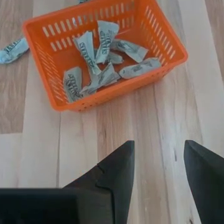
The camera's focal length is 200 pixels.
Along the gripper's pointing direction, how far is the fingertip plane from the bin located at 104,53?
~6.5 inches

Looking at the wrist camera feed, what's the up/down separation between the bin located at 104,53 and the gripper's pointing line?
up 1.5 inches

Do we move right or left to line up with the bin located at 104,53?
left

